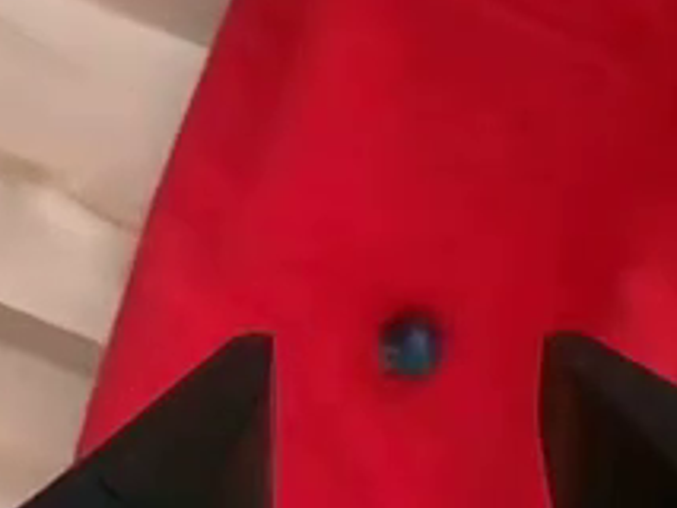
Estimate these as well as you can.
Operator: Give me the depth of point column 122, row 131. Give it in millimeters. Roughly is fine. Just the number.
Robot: 234
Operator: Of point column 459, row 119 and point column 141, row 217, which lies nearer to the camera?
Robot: point column 459, row 119
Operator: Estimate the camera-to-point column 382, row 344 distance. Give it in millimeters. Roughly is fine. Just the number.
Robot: 234
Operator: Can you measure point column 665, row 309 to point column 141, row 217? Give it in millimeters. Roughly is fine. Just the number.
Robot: 120
